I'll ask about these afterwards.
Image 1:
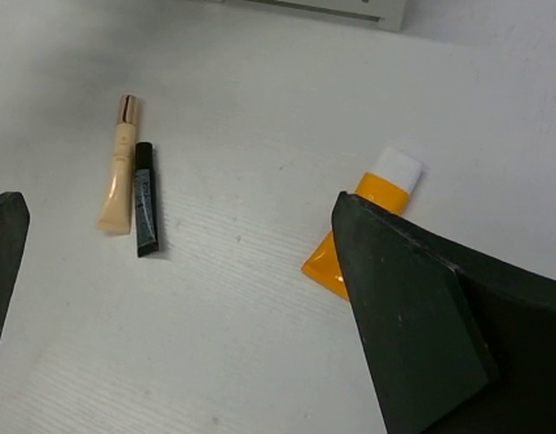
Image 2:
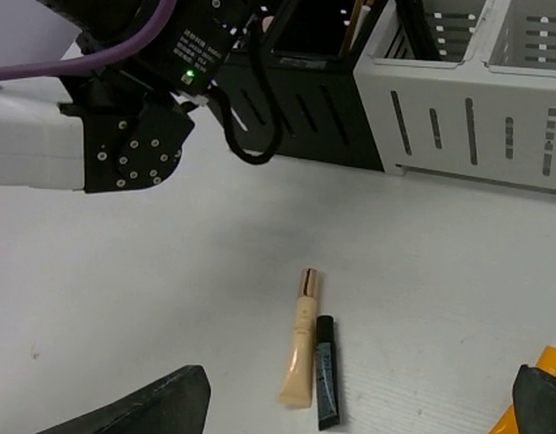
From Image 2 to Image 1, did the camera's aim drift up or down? down
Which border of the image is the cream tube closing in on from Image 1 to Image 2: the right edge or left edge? right edge
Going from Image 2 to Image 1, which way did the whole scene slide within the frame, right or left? left
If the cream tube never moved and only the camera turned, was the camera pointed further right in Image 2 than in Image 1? no
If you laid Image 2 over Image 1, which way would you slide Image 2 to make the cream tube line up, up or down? up
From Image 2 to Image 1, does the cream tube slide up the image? yes
